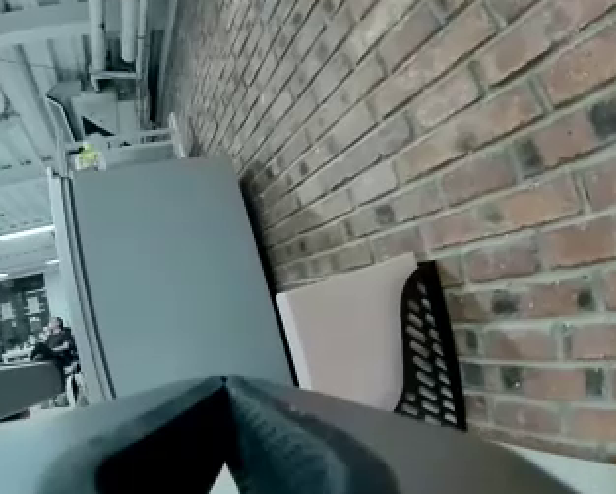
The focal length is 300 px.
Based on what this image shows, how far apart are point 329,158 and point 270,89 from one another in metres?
0.288

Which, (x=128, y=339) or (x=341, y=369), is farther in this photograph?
(x=128, y=339)

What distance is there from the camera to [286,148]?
2.447ft

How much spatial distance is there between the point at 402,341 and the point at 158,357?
579 millimetres

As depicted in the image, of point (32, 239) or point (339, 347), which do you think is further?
point (32, 239)

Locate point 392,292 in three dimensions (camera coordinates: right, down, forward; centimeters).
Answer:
(12.8, 6.7, 45.6)

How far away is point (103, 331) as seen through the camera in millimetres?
600

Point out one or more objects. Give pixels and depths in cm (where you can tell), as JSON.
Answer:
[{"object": "folder", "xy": [347, 327], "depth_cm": 41.6}, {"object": "mesh holder", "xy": [431, 349]}]

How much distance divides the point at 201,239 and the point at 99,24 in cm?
128.8

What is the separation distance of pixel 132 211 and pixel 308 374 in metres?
0.613

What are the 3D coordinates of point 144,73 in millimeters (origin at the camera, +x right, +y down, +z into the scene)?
(-974, -1109, 1501)

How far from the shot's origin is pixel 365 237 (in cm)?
60.4

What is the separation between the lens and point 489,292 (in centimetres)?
42.1

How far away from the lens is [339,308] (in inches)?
16.50

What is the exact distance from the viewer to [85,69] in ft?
5.018

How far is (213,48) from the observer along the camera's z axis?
932mm

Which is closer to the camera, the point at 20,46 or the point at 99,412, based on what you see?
the point at 99,412

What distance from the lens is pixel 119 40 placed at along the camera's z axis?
1285mm
